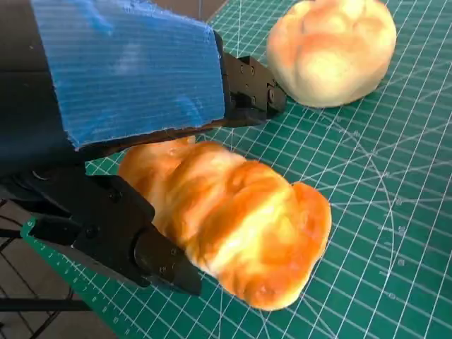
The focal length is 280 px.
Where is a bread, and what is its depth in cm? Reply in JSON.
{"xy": [253, 229], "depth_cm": 12.3}
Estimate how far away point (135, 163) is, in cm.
14.4
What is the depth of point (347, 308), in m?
0.126
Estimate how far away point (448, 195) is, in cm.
13.8
